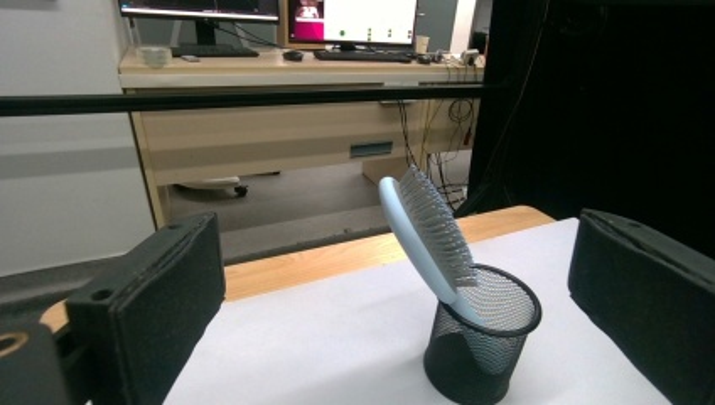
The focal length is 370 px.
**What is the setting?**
An office or lab room

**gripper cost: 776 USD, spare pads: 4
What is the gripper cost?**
776 USD

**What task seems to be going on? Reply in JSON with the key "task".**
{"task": "putting a hairbrush into a mesh cup or taking it out"}

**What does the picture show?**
A robot gripper's view of a light blue hairbrush standing in a black mesh cup on a white-covered table, with a desk and monitors behind.

**Depth reading at the pale wooden desk @ (x=277, y=129)?**
approximately 4.7 ft

**What's the camera depth reading for pixel (x=144, y=387)?**
approximately 0.2 ft

